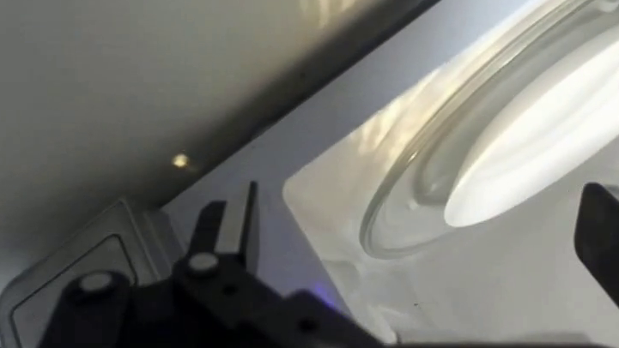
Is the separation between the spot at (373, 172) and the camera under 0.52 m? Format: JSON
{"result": true}
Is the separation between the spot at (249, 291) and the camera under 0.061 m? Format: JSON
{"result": false}
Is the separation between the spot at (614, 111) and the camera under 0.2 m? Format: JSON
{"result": false}
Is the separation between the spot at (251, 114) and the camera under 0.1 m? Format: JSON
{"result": false}
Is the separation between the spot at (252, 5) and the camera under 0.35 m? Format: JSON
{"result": true}
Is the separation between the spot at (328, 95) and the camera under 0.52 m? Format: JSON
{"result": true}
